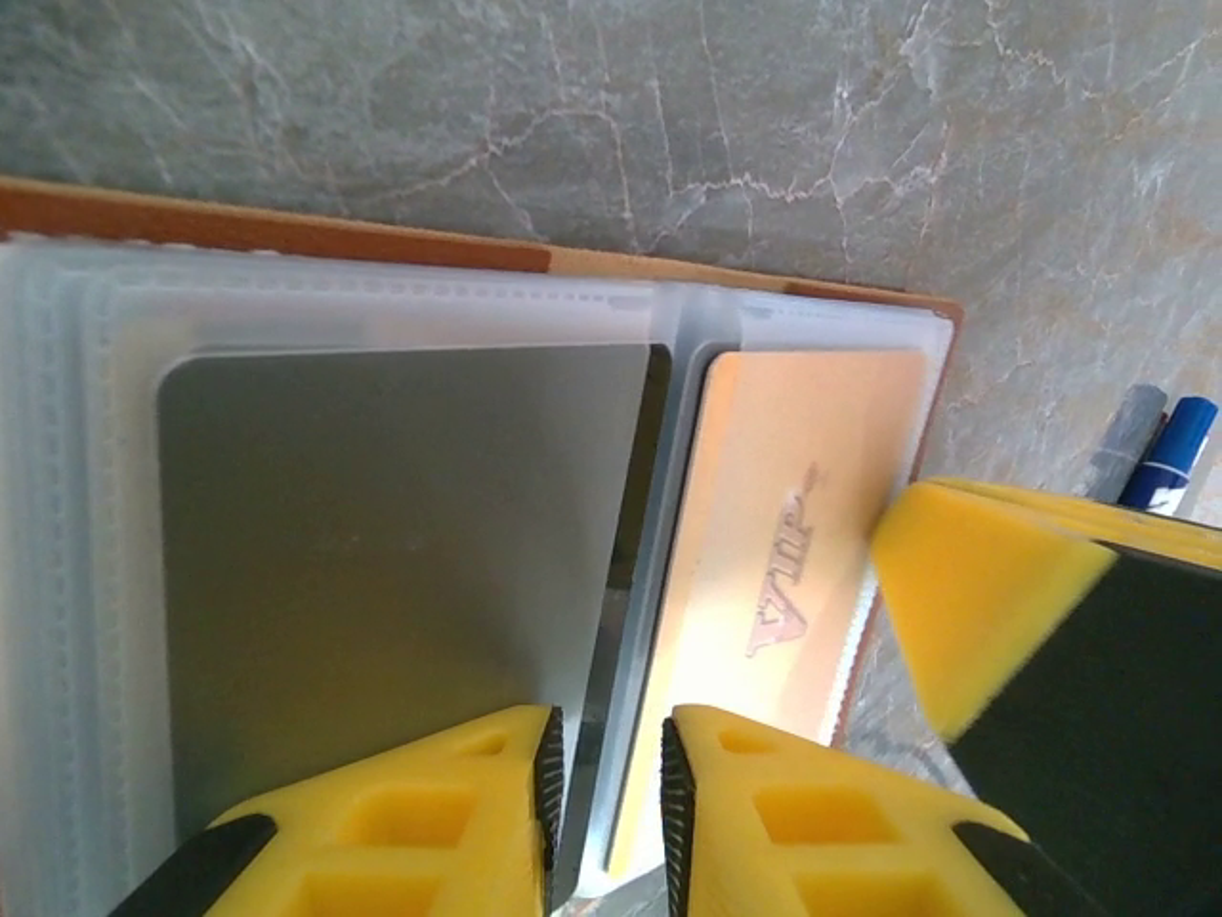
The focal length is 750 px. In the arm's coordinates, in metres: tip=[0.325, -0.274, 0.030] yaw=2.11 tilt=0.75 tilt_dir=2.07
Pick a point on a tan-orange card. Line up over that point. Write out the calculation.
Tan-orange card: at (793, 518)
Where the gripper would land: (578, 710)
Gap right in the picture ≈ 0.042 m
Gap up in the picture ≈ 0.012 m
Picture right, in the arm's axes = (cos(yaw), sin(yaw)) = (cos(2.11), sin(2.11)) = (-0.513, 0.858)
Picture up, in the arm's axes = (-sin(yaw), cos(yaw)) = (-0.858, -0.513)
Move = gap right · picture right + gap up · picture up = 0.042 · (-0.513, 0.858) + 0.012 · (-0.858, -0.513) = (-0.032, 0.030) m
Target = tip + move = (0.325, -0.274) + (-0.032, 0.030) = (0.293, -0.244) m
Distance to move = √((-0.032)² + 0.030²) = 0.044 m
Already lined up (within 0.02 m)? 0.044 ≥ 0.02, so no
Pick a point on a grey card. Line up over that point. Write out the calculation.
Grey card: at (403, 554)
Where the gripper would land: (578, 710)
Gap right in the picture ≈ -0.020 m
Gap up in the picture ≈ 0.033 m
Picture right, in the arm's axes = (cos(yaw), sin(yaw)) = (cos(2.11), sin(2.11)) = (-0.513, 0.858)
Picture up, in the arm's axes = (-sin(yaw), cos(yaw)) = (-0.858, -0.513)
Move = gap right · picture right + gap up · picture up = -0.020 · (-0.513, 0.858) + 0.033 · (-0.858, -0.513) = (-0.018, -0.034) m
Target = tip + move = (0.325, -0.274) + (-0.018, -0.034) = (0.307, -0.308) m
Distance to move = √((-0.018)² + (-0.034)²) = 0.038 m
Already lined up (within 0.02 m)? 0.038 ≥ 0.02, so no
